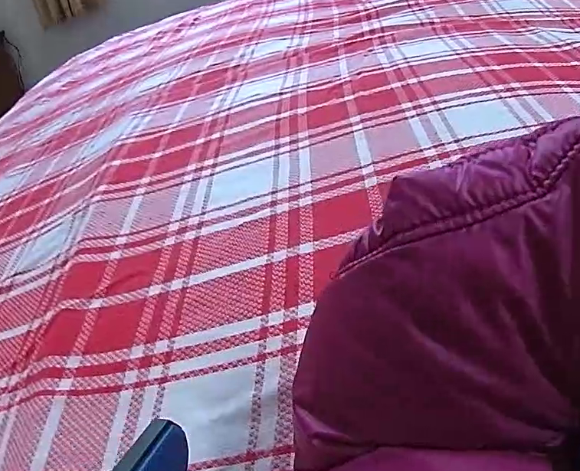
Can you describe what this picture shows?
A shiny, padded purple item rests on a bed covered with a red, pink and white plaid cloth, with part of a dark blue object at the bottom edge.
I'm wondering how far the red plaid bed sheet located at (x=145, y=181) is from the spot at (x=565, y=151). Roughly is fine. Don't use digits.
Thirty-one centimetres
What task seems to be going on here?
Possibly handling or tidying the padded item
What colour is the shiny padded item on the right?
Dark purple or magenta
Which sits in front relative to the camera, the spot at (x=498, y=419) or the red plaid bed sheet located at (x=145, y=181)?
The spot at (x=498, y=419)
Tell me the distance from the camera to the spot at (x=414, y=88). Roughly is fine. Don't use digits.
Thirty-four centimetres
